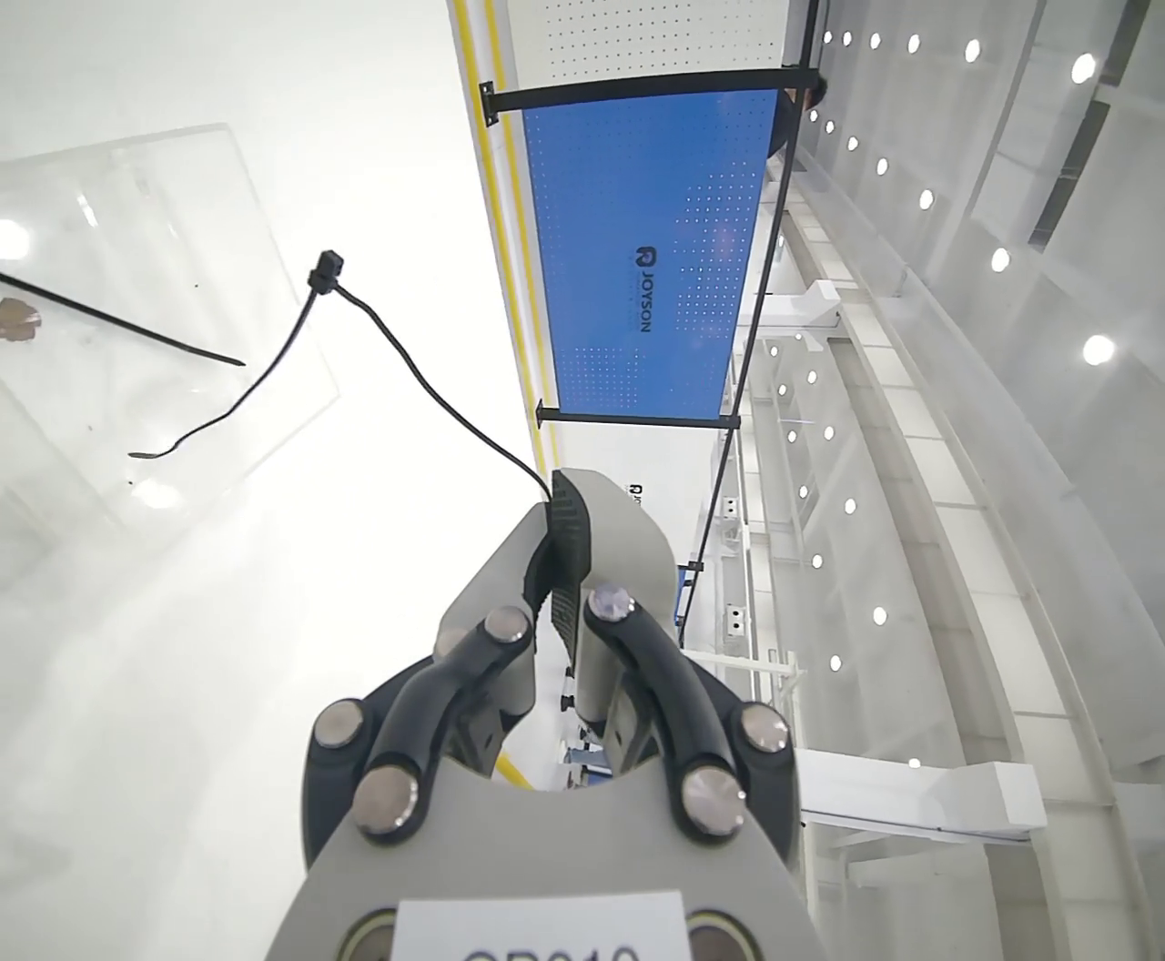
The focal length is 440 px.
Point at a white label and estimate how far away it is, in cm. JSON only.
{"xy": [612, 925], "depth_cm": 4.8}
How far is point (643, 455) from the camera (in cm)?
283.2
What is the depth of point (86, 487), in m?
0.13
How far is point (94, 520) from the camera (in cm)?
13.5
